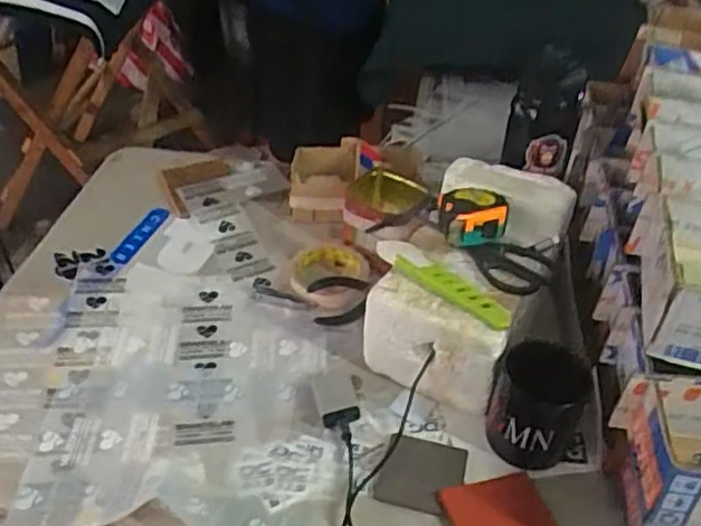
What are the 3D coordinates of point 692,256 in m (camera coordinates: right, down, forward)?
(0.311, -0.006, 0.656)

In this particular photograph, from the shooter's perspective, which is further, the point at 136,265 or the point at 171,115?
the point at 171,115

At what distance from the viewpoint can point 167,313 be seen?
832 mm

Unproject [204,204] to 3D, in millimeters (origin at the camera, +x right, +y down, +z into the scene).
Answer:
(-203, -81, 1004)

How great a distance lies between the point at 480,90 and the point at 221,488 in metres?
1.017

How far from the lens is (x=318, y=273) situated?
0.908 meters

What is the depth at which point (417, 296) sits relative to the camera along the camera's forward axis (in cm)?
70.9

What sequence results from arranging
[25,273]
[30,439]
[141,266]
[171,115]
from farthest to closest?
[171,115] → [25,273] → [141,266] → [30,439]

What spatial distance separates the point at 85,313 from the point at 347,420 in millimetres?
337

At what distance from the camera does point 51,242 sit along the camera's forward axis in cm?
107.4

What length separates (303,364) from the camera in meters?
0.785

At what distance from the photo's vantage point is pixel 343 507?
0.651m

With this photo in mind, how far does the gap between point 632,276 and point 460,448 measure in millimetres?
234

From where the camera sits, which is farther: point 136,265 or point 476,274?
point 136,265

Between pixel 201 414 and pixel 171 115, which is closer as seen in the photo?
pixel 201 414

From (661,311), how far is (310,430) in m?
0.344

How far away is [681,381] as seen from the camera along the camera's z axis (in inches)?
23.22

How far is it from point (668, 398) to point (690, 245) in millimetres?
152

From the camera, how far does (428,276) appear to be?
2.346 ft

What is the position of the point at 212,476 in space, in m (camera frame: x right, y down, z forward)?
(-0.127, 0.197, 0.671)

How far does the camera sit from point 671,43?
3.000ft

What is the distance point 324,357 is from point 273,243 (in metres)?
0.229

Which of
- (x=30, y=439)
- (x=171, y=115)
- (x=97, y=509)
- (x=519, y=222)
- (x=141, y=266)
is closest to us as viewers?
(x=97, y=509)
